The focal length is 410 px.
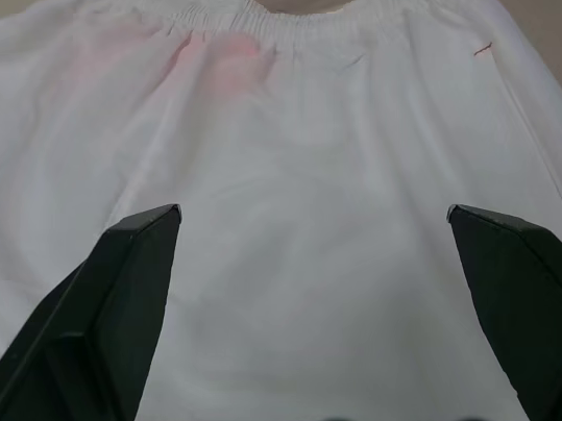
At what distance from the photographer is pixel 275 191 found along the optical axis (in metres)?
0.21

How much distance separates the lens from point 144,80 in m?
0.24

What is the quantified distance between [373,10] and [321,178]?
0.12m

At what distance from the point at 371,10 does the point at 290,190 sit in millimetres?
126

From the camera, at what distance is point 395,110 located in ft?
0.71

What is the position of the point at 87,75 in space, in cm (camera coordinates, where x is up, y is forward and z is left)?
(8.6, 25.4, 12.3)

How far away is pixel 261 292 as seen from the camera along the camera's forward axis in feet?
0.60

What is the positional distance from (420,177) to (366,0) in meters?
0.12

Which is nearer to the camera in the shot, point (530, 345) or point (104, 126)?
point (530, 345)

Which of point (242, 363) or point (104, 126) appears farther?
point (104, 126)

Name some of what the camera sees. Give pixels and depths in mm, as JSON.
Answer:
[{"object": "shorts", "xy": [309, 156], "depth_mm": 215}]

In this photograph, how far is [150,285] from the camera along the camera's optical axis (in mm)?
80

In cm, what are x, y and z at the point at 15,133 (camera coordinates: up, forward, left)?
(4.6, 24.1, 15.9)

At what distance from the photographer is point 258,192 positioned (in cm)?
20.9

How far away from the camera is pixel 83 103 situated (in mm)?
240

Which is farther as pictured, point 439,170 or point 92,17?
point 92,17

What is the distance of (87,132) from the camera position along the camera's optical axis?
233 millimetres
